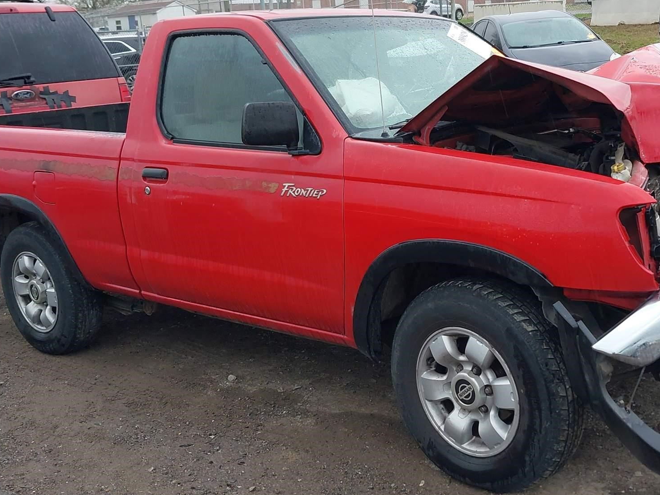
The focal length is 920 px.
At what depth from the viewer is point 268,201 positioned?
4169mm

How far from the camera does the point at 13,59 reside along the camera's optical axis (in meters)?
7.70

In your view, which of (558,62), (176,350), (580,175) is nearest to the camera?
(580,175)

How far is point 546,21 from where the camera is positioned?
47.5 feet

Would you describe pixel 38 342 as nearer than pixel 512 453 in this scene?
No

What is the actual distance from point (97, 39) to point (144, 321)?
9.93 ft

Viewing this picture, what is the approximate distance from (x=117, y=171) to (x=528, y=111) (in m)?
2.20

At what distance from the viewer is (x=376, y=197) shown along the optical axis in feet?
12.4

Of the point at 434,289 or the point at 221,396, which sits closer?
the point at 434,289

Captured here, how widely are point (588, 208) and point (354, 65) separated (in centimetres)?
155

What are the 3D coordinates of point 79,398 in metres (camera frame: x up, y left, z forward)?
(-0.81, 1.34, 5.09)

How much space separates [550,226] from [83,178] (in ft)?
9.23

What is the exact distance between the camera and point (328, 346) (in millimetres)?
5540

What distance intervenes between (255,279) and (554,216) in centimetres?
160

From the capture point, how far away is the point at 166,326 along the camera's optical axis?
614cm

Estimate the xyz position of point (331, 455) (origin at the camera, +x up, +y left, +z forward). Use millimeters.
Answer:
(-932, -9, 4156)

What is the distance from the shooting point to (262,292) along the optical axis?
4.35 metres

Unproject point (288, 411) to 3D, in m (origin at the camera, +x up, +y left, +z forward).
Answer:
(-0.82, 0.21, 4.67)

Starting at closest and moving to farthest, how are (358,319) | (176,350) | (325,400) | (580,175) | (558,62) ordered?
(580,175)
(358,319)
(325,400)
(176,350)
(558,62)

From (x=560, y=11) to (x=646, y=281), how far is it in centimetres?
1330

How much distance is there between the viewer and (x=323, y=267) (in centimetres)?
404

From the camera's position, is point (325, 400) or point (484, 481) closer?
point (484, 481)

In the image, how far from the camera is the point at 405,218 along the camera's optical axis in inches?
145
